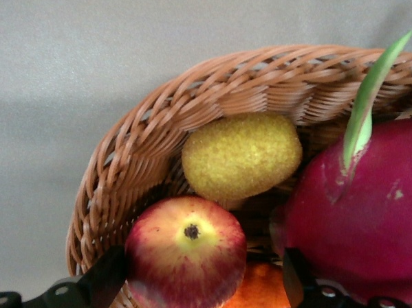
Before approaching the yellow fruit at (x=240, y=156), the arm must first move 19mm to the right and 68mm up.
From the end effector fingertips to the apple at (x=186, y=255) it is 35mm.
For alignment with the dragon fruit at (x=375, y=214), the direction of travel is right.
